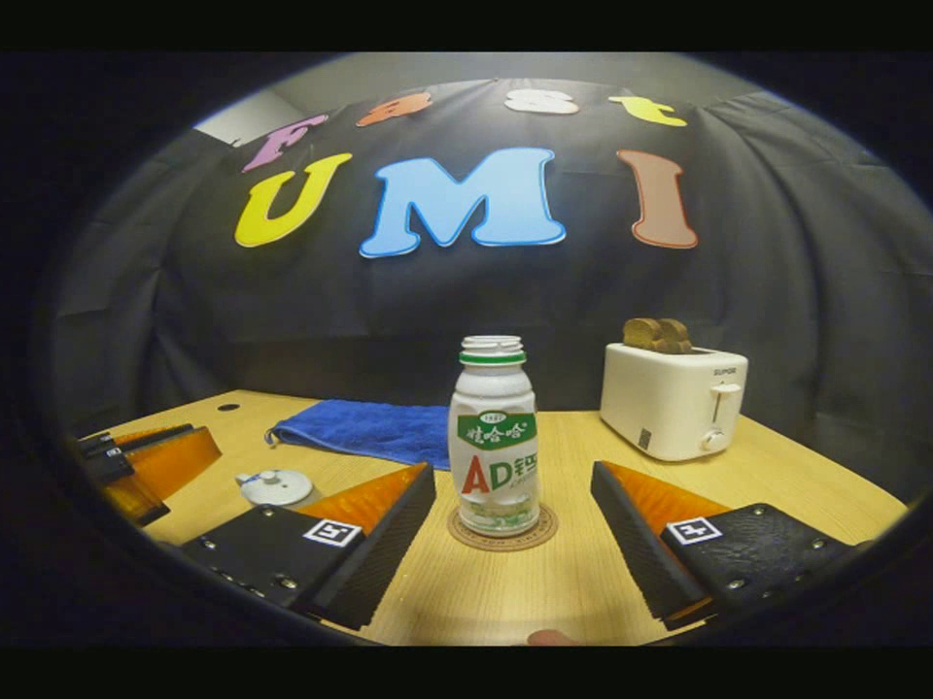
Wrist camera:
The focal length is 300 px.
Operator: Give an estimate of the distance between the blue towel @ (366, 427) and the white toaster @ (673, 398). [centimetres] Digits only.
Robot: 39.4
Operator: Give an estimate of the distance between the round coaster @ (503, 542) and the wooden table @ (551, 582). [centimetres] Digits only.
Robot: 6.0
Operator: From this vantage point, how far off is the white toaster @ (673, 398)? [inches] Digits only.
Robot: 10.9
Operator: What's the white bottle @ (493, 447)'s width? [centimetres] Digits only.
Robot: 5.7
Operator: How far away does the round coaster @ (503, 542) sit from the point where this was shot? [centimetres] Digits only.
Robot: 19.5
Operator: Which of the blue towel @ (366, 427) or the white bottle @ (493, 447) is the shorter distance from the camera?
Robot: white bottle
